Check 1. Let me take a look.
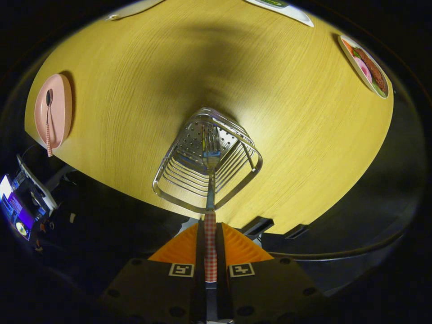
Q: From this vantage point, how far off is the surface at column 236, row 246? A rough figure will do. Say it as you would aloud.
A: Nine centimetres.
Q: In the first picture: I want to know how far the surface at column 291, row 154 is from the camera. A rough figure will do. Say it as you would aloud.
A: Twenty-two centimetres.
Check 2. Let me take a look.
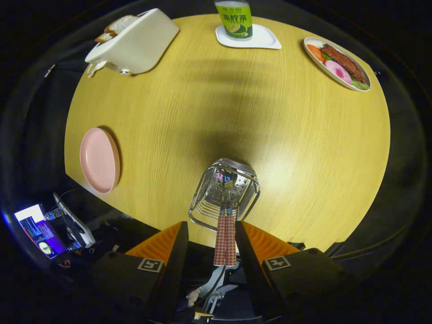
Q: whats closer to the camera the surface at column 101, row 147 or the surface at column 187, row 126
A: The surface at column 187, row 126.
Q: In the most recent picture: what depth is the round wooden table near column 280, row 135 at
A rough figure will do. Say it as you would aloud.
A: Twenty-three centimetres.
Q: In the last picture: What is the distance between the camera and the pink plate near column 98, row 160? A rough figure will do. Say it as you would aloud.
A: Thirty-four centimetres.
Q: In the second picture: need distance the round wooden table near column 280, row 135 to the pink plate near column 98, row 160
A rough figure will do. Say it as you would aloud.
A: Forty-seven centimetres.
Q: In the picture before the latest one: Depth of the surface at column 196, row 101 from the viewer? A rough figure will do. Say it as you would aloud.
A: Eighteen centimetres.
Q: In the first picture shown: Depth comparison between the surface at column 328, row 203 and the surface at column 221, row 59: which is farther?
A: The surface at column 328, row 203.
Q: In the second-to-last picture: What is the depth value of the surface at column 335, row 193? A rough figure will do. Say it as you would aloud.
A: Twenty-seven centimetres.
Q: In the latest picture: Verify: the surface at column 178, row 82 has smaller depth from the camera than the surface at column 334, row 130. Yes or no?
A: No.
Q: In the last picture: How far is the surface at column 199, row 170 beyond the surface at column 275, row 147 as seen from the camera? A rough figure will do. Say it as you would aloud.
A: Four centimetres.
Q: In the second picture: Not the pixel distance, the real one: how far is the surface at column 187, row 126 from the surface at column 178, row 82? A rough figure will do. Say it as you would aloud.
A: Eleven centimetres.
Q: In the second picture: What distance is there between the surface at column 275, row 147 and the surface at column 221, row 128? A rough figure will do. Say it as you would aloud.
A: Ten centimetres.
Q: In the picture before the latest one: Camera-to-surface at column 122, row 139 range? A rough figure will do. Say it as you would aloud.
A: Twenty-one centimetres.
